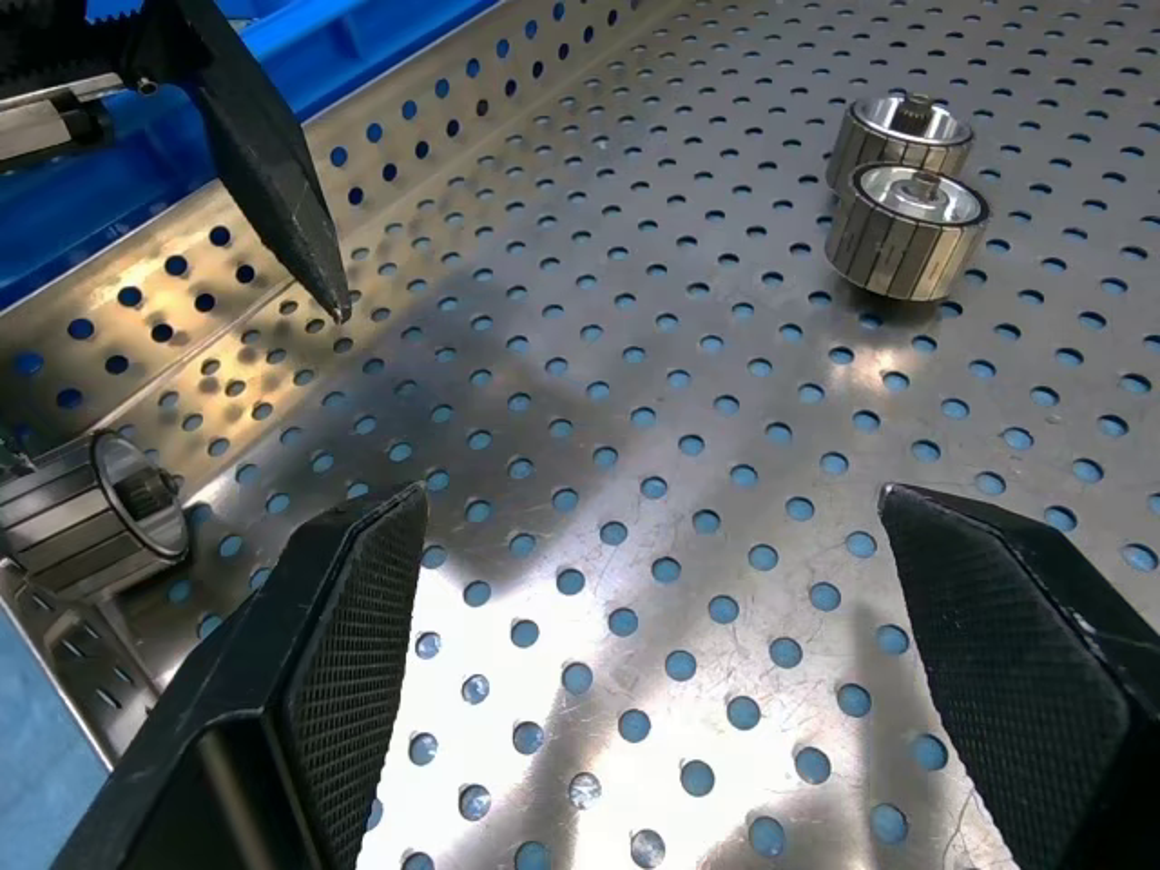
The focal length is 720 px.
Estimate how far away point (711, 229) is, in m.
0.217
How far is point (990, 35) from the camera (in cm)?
26.3
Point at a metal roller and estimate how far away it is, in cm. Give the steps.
Location: (908, 225)
Edges: (838, 210), (969, 254)
Apparent size = sqrt((969 - 838)^2 + (254 - 210)^2) = 138 px
Actual size ≈ 3.3 cm
Depth = focal length * actual size / apparent size = 720 * 3.3 / 138 = 17.2 cm
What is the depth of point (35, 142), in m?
0.141
